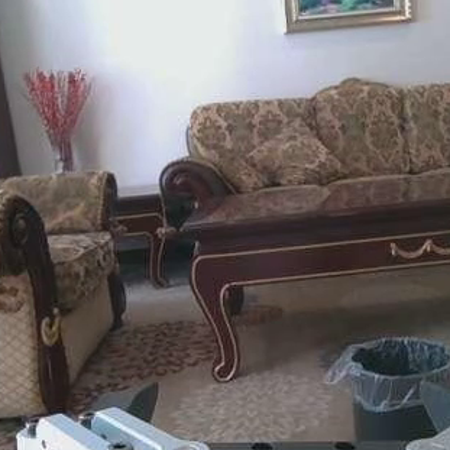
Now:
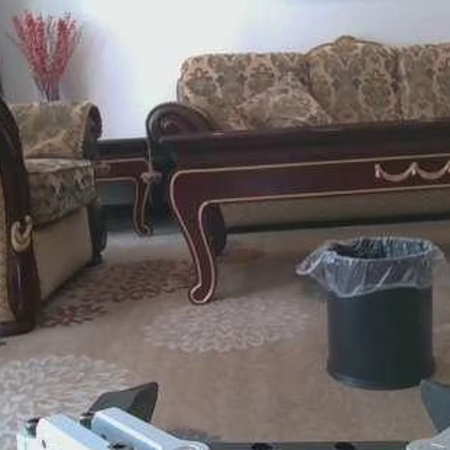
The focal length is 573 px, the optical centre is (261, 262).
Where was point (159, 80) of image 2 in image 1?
[169, 127]
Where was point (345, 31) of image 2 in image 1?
[349, 72]
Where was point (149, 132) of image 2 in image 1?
[163, 188]
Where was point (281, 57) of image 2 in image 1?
[288, 103]
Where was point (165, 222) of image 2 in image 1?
[181, 270]
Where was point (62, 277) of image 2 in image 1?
[88, 352]
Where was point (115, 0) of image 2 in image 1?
[123, 52]
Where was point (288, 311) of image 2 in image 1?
[311, 392]
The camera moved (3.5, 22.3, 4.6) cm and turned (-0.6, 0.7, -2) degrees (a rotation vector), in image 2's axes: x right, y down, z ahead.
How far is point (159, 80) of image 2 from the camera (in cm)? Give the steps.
Match in image 1: (169, 127)
Lens distortion: small
Corrected for the turn = (169, 127) rotated by (0.6, -0.7, 2) degrees = (166, 117)
Disparity in y = 117 - 80 = 37 px
Pixels from centre = 117 - 262 = -145 px
Depth = (focal length * move down - pixels from centre * move ahead) / disparity = (573 * 22.3 - (-145) * 4.6) / 37 = (12777.9 - (-667)) / 37 = 13444.9 / 37 = 363.4 cm
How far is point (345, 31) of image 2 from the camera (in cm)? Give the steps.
Match in image 1: (349, 72)
Lens distortion: small
Corrected for the turn = (349, 72) rotated by (0.6, -0.7, 2) degrees = (349, 69)
Disparity in y = 69 - 31 = 38 px
Pixels from centre = 69 - 262 = -193 px
Depth = (focal length * move down - pixels from centre * move ahead) / disparity = (573 * 22.3 - (-193) * 4.6) / 38 = (12777.9 - (-887.8)) / 38 = 13665.7 / 38 = 359.6 cm
